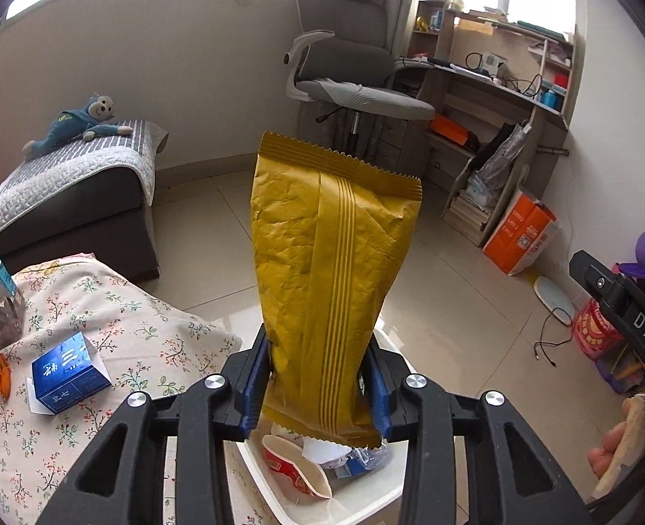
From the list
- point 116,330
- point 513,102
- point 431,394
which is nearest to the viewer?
point 431,394

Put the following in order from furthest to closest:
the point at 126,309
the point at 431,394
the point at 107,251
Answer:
the point at 107,251 → the point at 126,309 → the point at 431,394

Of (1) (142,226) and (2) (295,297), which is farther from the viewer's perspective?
(1) (142,226)

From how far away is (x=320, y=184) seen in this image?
0.091m

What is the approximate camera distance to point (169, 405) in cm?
6.8

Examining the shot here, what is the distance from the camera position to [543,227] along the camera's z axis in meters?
0.759

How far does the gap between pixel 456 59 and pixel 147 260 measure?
5.862 ft

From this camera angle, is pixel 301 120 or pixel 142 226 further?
pixel 301 120

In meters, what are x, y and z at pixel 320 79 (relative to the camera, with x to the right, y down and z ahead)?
(-0.001, -0.722, 0.879)

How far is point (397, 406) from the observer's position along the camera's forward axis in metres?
0.070

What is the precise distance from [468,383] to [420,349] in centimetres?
16.8

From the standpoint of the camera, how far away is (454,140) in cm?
115.9

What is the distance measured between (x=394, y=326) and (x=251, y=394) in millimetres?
656

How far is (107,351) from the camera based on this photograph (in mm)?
242

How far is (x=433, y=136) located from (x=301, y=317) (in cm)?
145.8

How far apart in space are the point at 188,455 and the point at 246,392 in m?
0.031

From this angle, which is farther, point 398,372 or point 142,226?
point 142,226

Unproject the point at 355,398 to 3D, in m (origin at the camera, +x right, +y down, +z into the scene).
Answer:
(0.013, 0.051, 0.091)

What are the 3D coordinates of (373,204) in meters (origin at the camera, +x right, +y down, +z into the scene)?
(0.018, -0.020, 0.092)

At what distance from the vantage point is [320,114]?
1028 millimetres

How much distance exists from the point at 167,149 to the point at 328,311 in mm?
1231

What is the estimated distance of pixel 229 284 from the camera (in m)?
0.699

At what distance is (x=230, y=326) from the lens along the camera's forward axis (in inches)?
23.77
